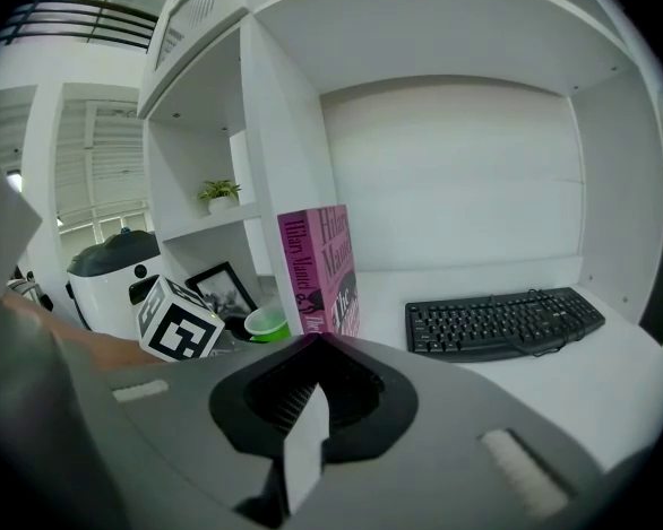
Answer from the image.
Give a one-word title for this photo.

Workspace

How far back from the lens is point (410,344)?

25.1 centimeters

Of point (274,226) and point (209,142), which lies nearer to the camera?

Point (274,226)

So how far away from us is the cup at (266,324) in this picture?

26.9 centimeters

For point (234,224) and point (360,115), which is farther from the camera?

Point (234,224)

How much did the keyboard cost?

Can't tell from the photo

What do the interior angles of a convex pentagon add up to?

They add up to 540 degrees.

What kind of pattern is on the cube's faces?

Black and white square-grid markers

